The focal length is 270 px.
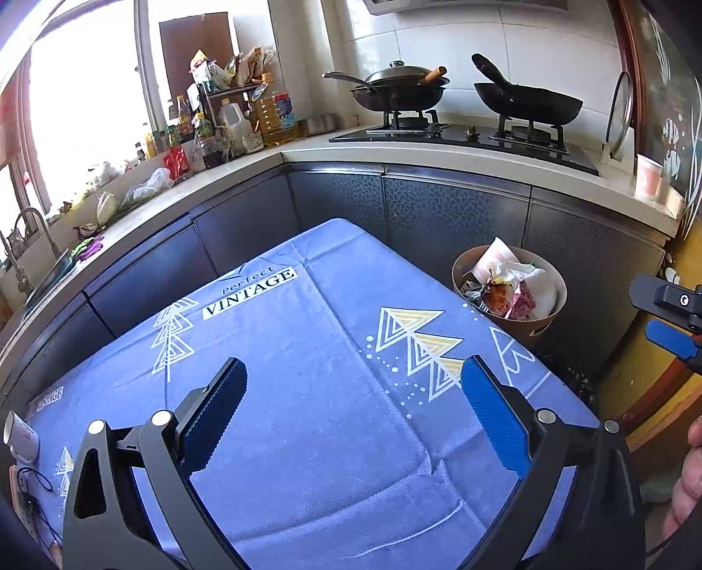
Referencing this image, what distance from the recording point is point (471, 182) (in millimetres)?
524

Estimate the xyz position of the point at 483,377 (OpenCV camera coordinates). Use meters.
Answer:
(0.050, 0.035, 0.091)

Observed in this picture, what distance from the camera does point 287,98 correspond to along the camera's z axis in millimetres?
891

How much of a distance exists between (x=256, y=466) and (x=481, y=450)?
214 millimetres

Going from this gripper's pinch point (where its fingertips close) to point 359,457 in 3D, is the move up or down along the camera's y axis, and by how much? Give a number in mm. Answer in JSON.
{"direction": "down", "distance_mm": 120}

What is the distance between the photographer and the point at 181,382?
29.2 cm

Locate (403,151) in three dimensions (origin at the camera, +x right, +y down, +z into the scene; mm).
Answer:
(116, -315, 565)

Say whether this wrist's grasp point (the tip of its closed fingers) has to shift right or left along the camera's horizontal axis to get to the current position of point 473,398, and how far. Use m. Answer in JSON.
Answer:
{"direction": "right", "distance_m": 0.050}

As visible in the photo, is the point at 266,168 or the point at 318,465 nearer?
the point at 318,465

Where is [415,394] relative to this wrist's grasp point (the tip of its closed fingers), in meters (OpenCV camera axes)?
(0.062, 0.072, 0.121)

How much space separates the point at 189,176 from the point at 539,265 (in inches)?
48.23

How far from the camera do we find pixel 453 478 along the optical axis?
182 mm

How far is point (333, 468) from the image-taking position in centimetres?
20.6

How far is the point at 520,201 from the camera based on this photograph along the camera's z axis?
0.48 meters

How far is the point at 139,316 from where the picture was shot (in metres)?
0.58

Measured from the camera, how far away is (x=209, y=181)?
2.245 feet

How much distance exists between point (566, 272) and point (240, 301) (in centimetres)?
67.2

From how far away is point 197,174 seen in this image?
0.93 metres

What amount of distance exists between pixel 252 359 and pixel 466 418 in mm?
254

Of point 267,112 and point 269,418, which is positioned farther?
point 267,112

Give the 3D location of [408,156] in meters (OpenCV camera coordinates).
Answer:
(0.127, -0.303, 0.566)

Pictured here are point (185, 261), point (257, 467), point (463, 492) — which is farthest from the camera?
point (185, 261)

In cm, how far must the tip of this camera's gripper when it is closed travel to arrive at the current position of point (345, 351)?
17.8

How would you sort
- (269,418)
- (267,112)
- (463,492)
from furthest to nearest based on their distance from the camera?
1. (267,112)
2. (269,418)
3. (463,492)

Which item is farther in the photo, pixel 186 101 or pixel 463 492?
pixel 186 101

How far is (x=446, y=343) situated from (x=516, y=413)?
0.23 meters

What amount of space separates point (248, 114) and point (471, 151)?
96.4 cm
